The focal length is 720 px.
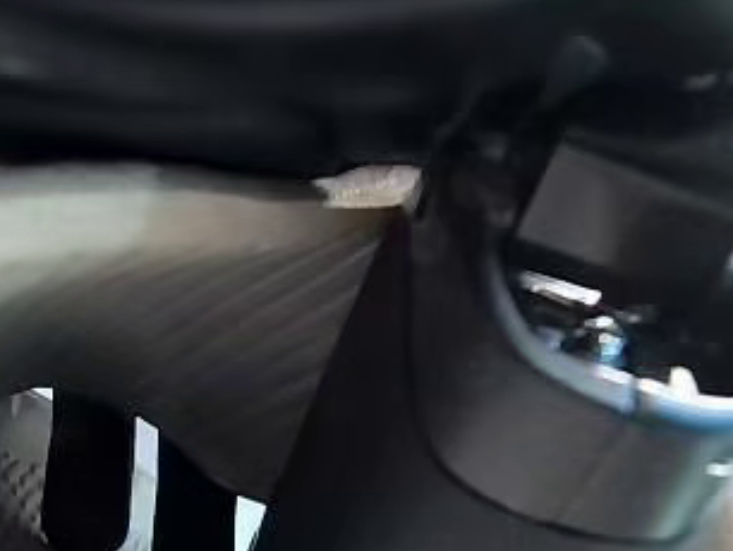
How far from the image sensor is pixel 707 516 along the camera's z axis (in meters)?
0.062

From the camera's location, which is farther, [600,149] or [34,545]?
[34,545]

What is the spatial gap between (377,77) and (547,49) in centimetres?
1.2

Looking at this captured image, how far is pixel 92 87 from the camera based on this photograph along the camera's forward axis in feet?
0.184

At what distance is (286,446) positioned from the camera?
8.6cm

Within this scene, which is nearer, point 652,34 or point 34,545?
point 652,34

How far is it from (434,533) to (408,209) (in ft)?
0.088

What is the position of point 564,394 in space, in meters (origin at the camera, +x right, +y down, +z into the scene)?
(0.014, 0.009, 0.054)

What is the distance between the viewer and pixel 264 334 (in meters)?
0.076

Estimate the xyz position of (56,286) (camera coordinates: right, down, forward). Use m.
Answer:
(-0.029, 0.001, 0.066)

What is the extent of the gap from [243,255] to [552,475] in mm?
33

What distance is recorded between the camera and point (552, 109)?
59 millimetres

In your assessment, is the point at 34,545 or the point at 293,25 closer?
the point at 293,25

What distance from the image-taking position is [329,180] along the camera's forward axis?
2.72 inches

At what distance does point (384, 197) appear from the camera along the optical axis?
0.224ft

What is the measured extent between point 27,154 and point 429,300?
0.038 metres

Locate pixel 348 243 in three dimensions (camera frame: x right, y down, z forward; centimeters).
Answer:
(-0.2, -0.3, 6.8)

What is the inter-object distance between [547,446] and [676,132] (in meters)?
0.024

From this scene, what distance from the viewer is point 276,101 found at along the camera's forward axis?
59mm

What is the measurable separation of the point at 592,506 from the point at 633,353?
1.2cm

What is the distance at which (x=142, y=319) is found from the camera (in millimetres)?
74
